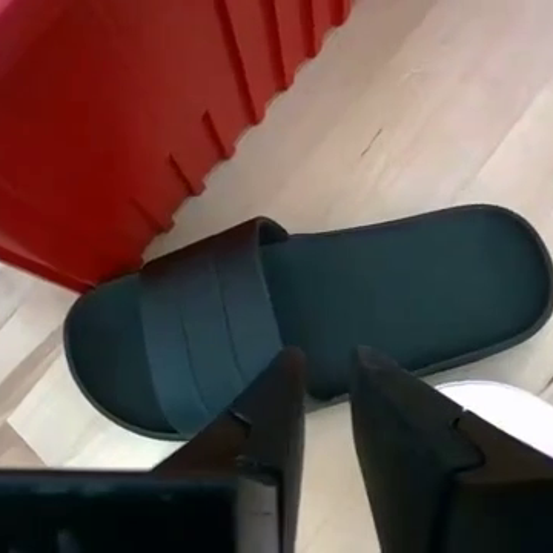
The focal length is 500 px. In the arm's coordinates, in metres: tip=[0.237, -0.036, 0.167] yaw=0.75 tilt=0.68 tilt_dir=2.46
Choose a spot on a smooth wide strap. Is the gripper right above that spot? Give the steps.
Smooth wide strap: pixel (212, 343)
Where the gripper would land: (321, 411)
Gap right in the picture ≈ -0.048 m
Gap up in the picture ≈ 0.029 m
Picture right, in the arm's axes = (cos(yaw), sin(yaw)) = (cos(0.75), sin(0.75)) = (0.732, 0.682)
Picture up, in the arm's axes = (-sin(yaw), cos(yaw)) = (-0.682, 0.732)
Move = gap right × picture right + gap up × picture up = -0.048 × (0.732, 0.682) + 0.029 × (-0.682, 0.732) = (-0.055, -0.012) m
Target = tip + move = (0.237, -0.036) + (-0.055, -0.012) = (0.182, -0.048) m
Length of the move = √((-0.055)² + (-0.012)²) = 0.056 m
Lined up (within 0.02 m)? 0.056 ≥ 0.02, so no
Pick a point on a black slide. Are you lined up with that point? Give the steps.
Black slide: pixel (427, 286)
Where the gripper would land: (321, 411)
Gap right in the picture ≈ 0.057 m
Gap up in the picture ≈ 0.062 m
Picture right, in the arm's axes = (cos(yaw), sin(yaw)) = (cos(0.75), sin(0.75)) = (0.732, 0.682)
Picture up, in the arm's axes = (-sin(yaw), cos(yaw)) = (-0.682, 0.732)
Move = gap right × picture right + gap up × picture up = 0.057 × (0.732, 0.682) + 0.062 × (-0.682, 0.732) = (-0.001, 0.084) m
Target = tip + move = (0.237, -0.036) + (-0.001, 0.084) = (0.236, 0.048) m
Length of the move = √((-0.001)² + 0.084²) = 0.084 m
Lined up (within 0.02 m)? 0.084 ≥ 0.02, so no
